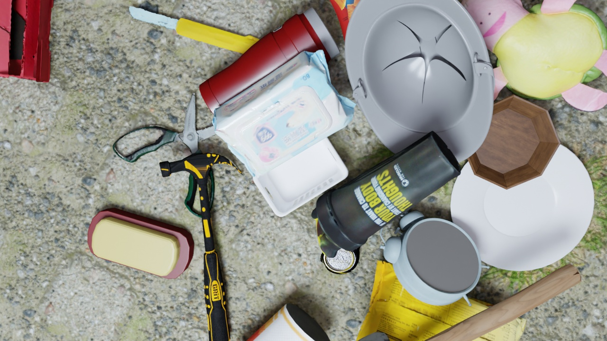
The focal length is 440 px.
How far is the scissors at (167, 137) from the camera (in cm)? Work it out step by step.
Edges: (146, 126), (199, 216)
Actual size parallel to the image plane ≈ 16.9 cm
Size in pixels = sqrt((199 - 146)^2 + (216 - 126)^2) = 104 px
Depth = focal length * actual size / size in pixels = 440 * 16.9 / 104 = 71.5 cm
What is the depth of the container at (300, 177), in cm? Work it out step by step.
Edges: (265, 199), (338, 155)
Actual size parallel to the image plane ≈ 13.2 cm
Size in pixels = sqrt((338 - 265)^2 + (199 - 155)^2) = 85 px
Depth = focal length * actual size / size in pixels = 440 * 13.2 / 85 = 68.3 cm
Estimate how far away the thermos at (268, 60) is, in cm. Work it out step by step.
Edges: (199, 91), (330, 33)
Actual size parallel to the image plane ≈ 20.9 cm
Size in pixels = sqrt((330 - 199)^2 + (91 - 33)^2) = 143 px
Depth = focal length * actual size / size in pixels = 440 * 20.9 / 143 = 64.3 cm
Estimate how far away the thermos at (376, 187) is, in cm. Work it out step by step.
Edges: (317, 235), (455, 156)
Actual size parallel to the image plane ≈ 22.5 cm
Size in pixels = sqrt((455 - 317)^2 + (235 - 156)^2) = 159 px
Depth = focal length * actual size / size in pixels = 440 * 22.5 / 159 = 62.3 cm
